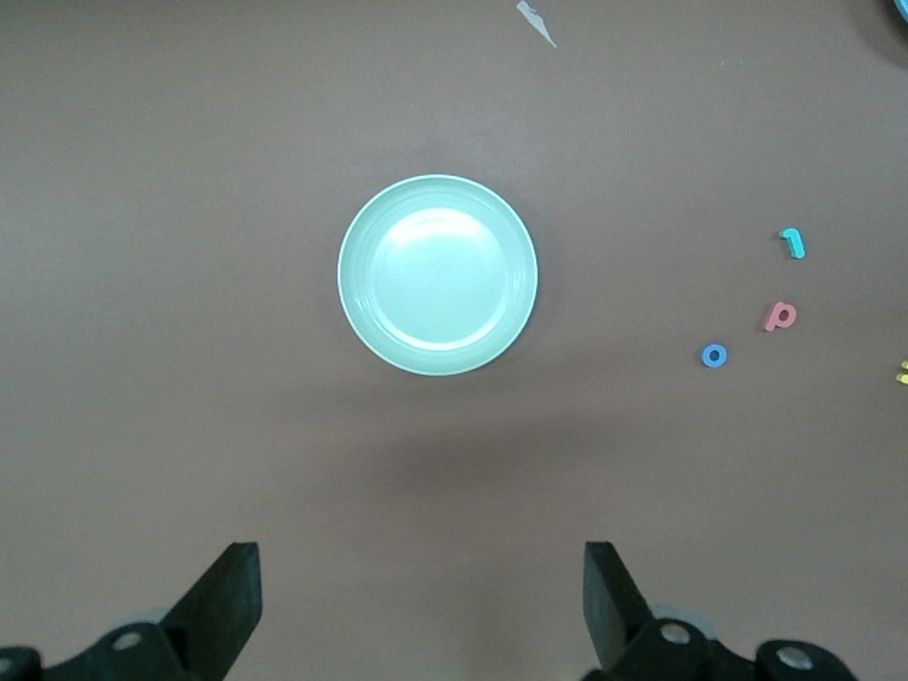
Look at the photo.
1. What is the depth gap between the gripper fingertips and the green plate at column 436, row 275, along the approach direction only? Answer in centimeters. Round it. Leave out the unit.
41
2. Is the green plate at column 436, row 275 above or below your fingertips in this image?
above
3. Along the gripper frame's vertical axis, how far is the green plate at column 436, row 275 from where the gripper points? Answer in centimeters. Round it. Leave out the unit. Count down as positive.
-10
